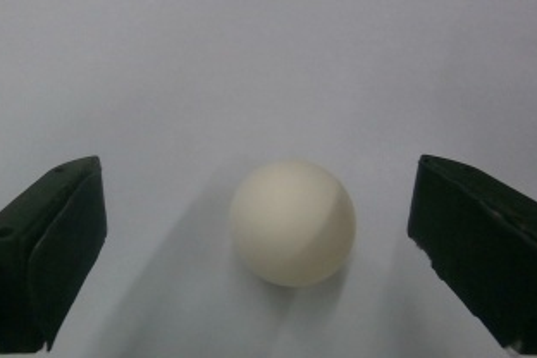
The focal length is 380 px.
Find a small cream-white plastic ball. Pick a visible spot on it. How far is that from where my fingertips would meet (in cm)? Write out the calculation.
Where the fingertips would meet: pixel (250, 176), depth ≈ 11.4 cm
Small cream-white plastic ball: pixel (293, 222), depth ≈ 10.5 cm
Forward = object depth − fingertip depth = 10.5 − 11.4 = -0.9 cm
Right of the fingertips ≈ 1.1 cm
Down from the fingertips ≈ 1.3 cm
Straight-line distance = √(forward² + right² + down²) = √((-0.9)² + 1.1² + 1.3²) = 1.9 cm
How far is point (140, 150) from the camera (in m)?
0.162
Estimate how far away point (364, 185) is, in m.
0.158
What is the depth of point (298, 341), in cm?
11.8
